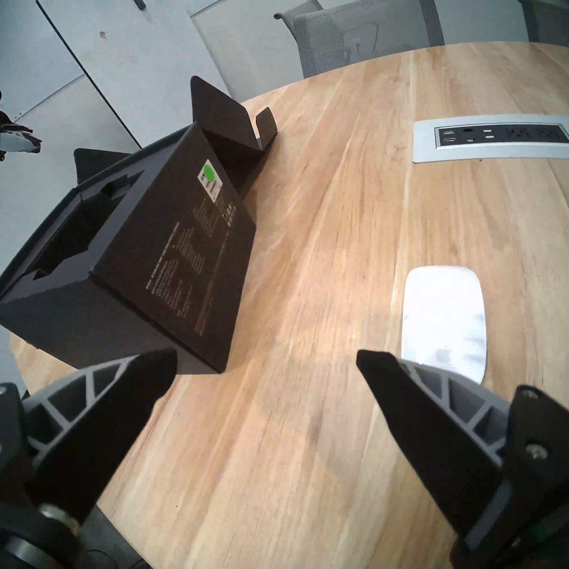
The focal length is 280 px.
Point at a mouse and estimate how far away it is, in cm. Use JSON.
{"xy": [444, 318], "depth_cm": 19.1}
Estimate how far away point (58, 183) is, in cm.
162.9
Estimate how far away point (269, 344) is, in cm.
25.9
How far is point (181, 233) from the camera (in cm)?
23.2
